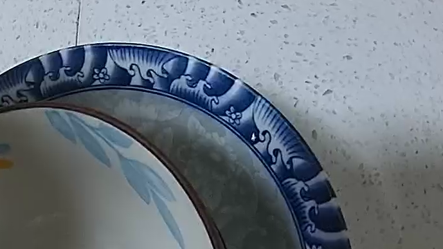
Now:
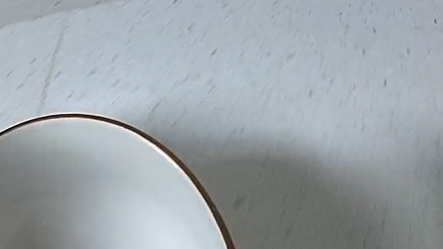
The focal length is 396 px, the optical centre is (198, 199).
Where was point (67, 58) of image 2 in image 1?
out of view
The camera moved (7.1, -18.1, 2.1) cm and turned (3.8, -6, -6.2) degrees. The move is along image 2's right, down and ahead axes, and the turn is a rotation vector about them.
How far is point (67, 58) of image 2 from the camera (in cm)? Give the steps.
Match in image 1: out of view, so can't triangulate
Depth by eye ≈ 24.5 cm
